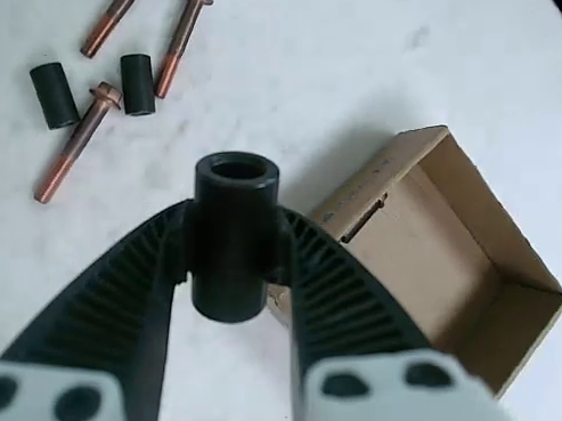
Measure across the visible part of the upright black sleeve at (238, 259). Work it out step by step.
Real size: about 4.3 cm
Opposite edges: (238, 152), (238, 322)
Apparent size = 322 - 152 = 170 px
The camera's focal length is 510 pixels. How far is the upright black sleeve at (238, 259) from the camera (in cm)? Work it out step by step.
Depth = focal length * real size / apparent size = 510 * 4.3 / 170 = 12.9 cm
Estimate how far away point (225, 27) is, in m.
0.326
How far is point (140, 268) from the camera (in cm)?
10.6
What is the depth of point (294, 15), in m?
0.341
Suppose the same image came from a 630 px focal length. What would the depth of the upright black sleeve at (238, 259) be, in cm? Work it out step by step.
Depth = focal length * real size / apparent size = 630 * 4.3 / 170 = 15.9 cm
